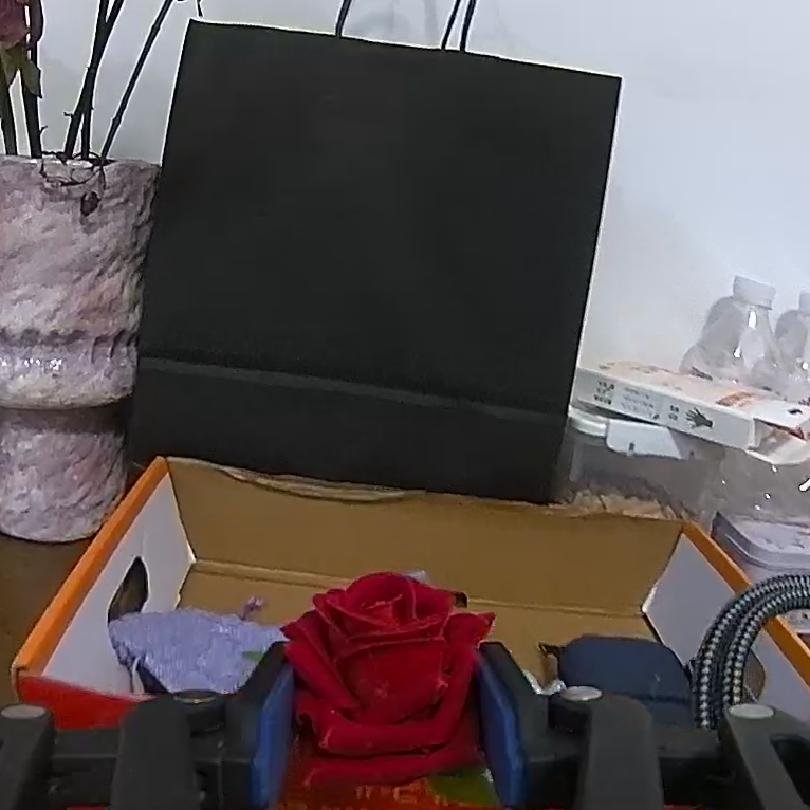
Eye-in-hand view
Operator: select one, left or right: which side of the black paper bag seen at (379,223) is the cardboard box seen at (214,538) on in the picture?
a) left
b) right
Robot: a) left
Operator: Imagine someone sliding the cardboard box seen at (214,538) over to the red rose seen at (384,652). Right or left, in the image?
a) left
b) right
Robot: b) right
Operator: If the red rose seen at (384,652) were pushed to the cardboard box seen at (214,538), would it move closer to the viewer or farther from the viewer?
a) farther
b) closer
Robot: a) farther
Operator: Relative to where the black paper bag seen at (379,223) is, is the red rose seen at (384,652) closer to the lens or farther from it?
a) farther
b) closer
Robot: b) closer
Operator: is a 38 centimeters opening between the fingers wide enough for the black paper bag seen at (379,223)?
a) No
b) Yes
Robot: b) Yes
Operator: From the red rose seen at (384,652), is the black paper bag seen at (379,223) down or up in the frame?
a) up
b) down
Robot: a) up
